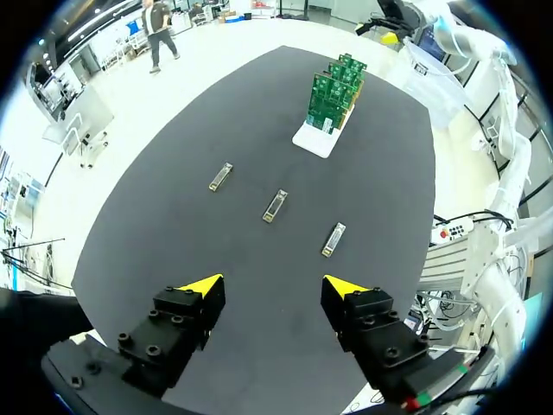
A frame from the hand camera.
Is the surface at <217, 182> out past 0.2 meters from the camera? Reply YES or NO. YES
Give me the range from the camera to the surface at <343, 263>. Looks like 0.270 meters.
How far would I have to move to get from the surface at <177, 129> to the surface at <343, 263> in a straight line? That's roughly 0.459 meters.
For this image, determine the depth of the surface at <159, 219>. 0.282 meters or so.
